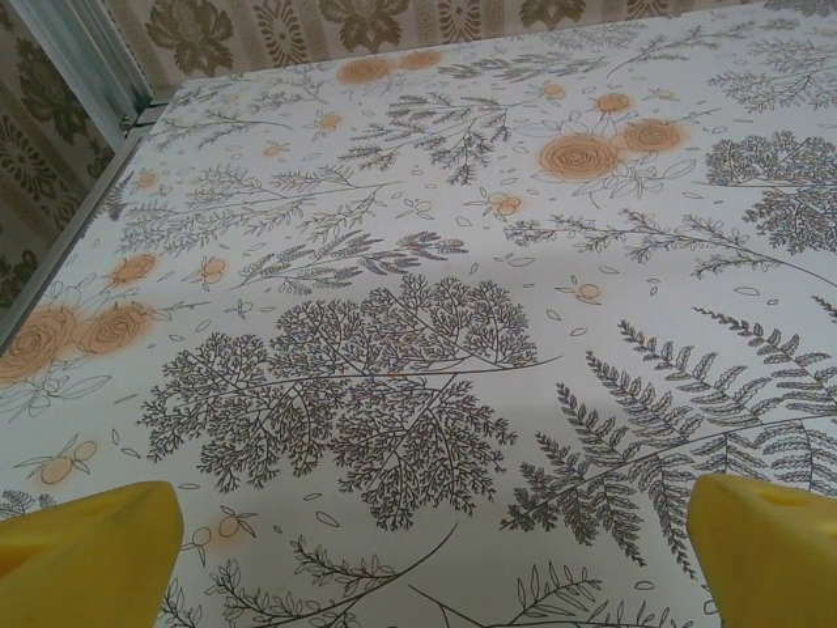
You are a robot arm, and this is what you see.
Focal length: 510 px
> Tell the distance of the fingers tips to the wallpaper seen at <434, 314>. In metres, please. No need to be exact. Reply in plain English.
It measures 0.12m.
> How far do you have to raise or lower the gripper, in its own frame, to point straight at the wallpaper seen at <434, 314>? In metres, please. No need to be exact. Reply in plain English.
It's 0.02m down.
